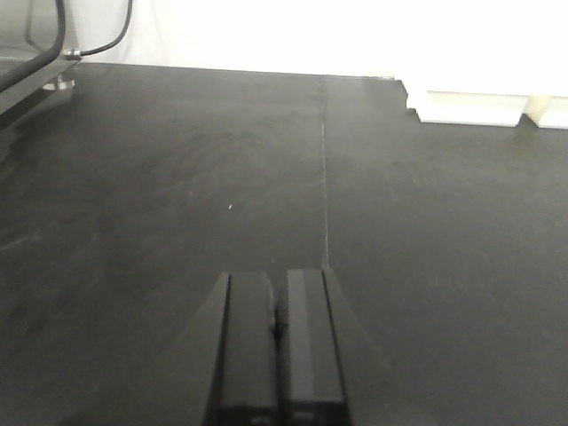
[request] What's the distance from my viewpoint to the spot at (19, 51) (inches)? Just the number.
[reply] 25.7
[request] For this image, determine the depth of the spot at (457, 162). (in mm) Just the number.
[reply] 513
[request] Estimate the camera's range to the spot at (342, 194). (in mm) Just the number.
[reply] 448
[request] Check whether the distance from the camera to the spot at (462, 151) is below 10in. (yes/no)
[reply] no
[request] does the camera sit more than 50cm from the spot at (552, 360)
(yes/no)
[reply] no
